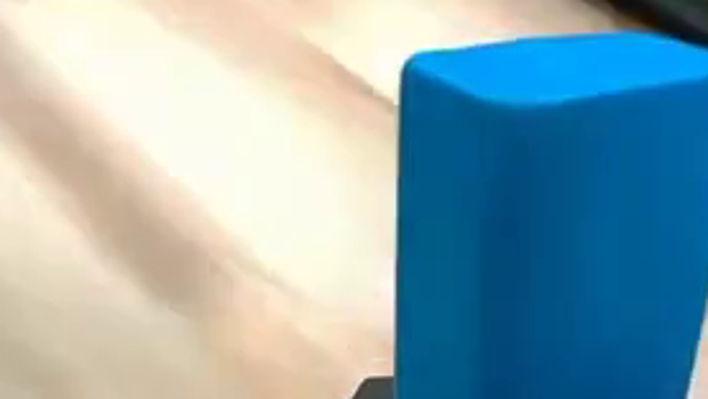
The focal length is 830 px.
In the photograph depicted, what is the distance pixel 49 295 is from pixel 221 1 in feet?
0.536

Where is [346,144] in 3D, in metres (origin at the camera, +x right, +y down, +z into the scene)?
(-0.002, -0.022, 0.358)

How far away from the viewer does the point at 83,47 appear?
1.407 ft

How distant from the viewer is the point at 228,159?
37.0 centimetres

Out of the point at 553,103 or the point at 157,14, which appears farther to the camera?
the point at 157,14

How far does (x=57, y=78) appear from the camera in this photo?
16.63 inches

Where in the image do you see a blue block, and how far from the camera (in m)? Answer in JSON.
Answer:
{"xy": [566, 349], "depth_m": 0.061}

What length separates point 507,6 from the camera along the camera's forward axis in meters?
0.374

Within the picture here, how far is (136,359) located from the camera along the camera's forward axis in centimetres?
33.1

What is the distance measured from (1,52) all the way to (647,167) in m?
0.437

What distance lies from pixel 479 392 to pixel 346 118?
307mm

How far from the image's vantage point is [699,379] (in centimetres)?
27.0

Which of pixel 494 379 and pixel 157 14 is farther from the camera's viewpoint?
pixel 157 14

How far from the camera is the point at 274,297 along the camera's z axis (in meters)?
0.329

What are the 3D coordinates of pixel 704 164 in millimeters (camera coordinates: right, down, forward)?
(27, -3, 62)

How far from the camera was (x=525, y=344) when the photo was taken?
60 mm

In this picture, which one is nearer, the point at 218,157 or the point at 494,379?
the point at 494,379
